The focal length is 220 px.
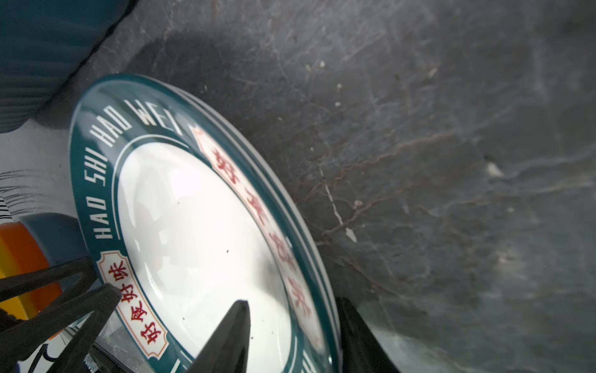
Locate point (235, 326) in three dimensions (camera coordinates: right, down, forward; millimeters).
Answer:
(-22, 46, 75)

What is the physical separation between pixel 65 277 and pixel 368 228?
0.217 metres

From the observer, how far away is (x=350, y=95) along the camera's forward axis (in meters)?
0.075

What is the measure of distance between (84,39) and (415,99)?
0.163 m

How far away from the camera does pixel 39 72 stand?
124mm

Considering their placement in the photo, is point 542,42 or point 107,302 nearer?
point 542,42

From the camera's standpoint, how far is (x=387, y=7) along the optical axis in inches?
2.51

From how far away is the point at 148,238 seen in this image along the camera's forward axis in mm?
148

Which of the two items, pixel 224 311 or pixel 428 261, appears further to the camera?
pixel 224 311

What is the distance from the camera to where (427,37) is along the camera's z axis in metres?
0.062

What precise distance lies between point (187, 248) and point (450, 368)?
13.6 centimetres

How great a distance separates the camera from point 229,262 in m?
0.113

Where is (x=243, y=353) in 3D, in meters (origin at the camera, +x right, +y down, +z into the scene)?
(-0.021, 0.060, 0.082)

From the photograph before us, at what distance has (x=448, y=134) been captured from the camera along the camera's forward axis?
0.066 m

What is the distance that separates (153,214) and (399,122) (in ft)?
0.479

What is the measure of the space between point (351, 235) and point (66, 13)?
15.3 cm

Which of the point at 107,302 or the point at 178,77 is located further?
the point at 107,302

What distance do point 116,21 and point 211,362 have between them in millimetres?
154

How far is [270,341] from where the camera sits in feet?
0.372

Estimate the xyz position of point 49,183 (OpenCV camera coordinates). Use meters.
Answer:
(-0.321, -0.004, 0.264)

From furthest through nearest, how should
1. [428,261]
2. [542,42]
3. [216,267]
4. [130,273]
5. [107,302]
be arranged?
1. [130,273]
2. [107,302]
3. [216,267]
4. [428,261]
5. [542,42]

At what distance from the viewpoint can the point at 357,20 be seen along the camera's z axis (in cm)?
6.8

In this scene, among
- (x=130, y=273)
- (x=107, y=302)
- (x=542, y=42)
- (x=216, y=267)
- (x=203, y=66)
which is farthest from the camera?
(x=130, y=273)
